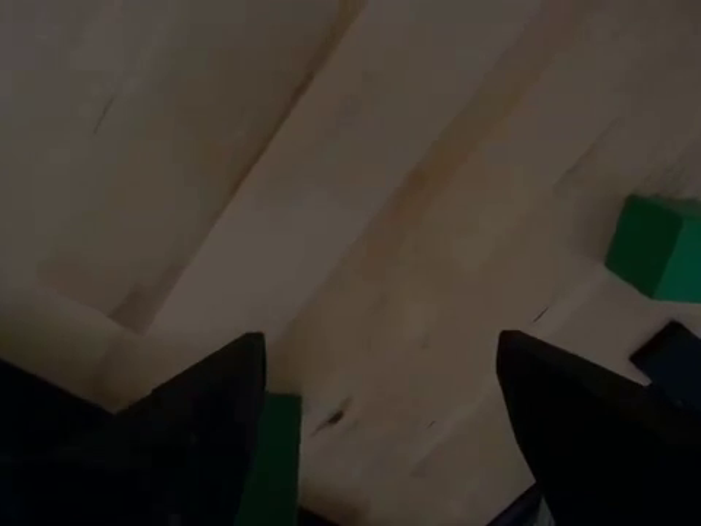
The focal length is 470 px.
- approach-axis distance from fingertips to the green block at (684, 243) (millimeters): 50
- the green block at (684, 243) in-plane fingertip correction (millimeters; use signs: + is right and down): (101, -11)
